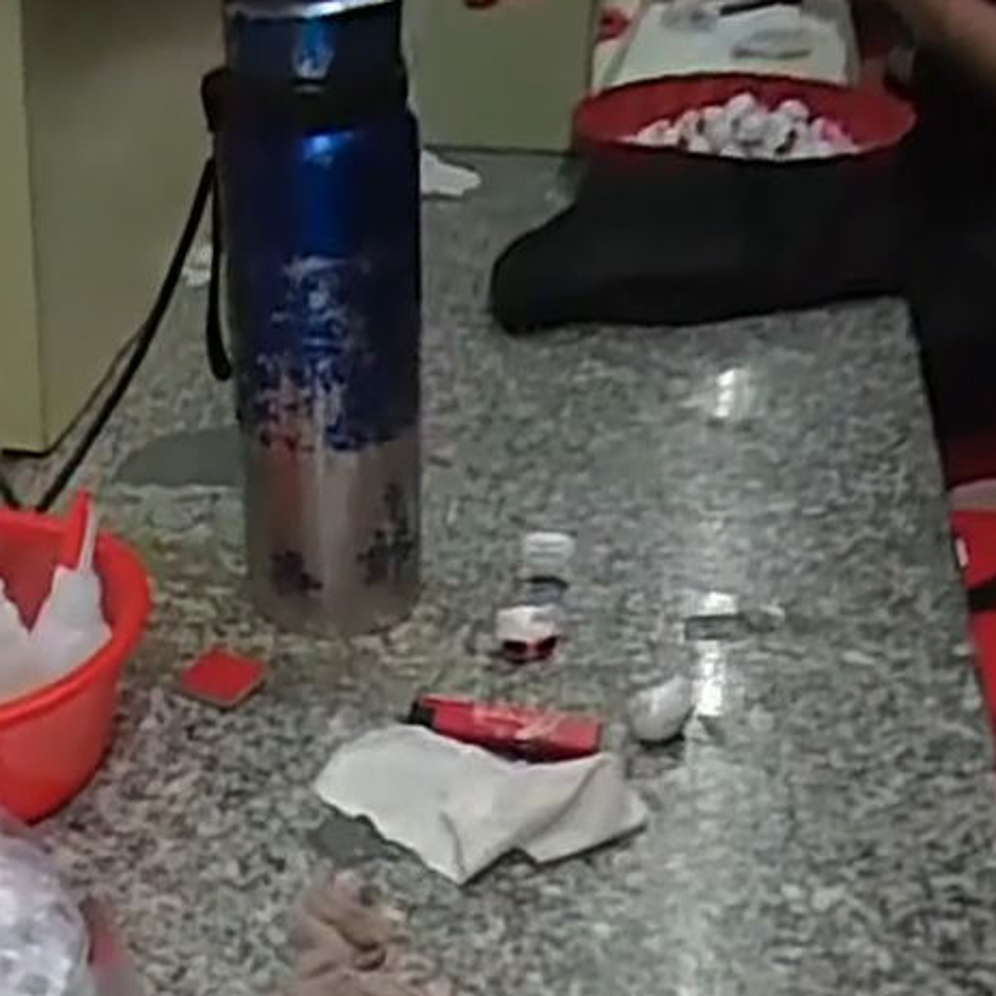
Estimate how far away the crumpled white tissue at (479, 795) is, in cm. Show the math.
Edges: (313, 783), (643, 826)
Real span ≈ 12.4 cm
Span in the image = √((643 − 313)² + (826 − 783)²) = 333 px
Focal length ≈ 1550 px
Depth = focal length × real span ÷ span in the image = 1550 × 12.4 ÷ 333 = 57.7 cm
